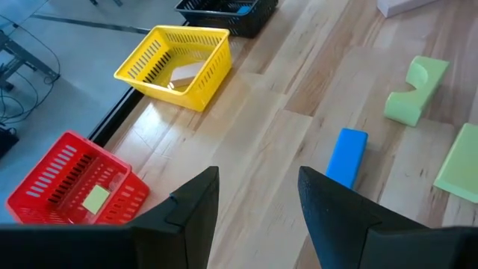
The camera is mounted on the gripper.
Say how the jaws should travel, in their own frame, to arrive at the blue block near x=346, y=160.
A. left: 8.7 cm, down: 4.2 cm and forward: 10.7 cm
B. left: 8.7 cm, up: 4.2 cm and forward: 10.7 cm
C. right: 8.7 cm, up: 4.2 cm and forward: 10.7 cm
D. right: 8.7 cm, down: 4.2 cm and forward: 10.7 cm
D
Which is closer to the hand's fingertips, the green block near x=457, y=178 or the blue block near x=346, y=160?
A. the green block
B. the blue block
B
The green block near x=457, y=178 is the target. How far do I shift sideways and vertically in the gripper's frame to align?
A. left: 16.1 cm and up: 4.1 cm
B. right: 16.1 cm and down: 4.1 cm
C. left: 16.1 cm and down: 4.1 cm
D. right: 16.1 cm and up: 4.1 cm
B
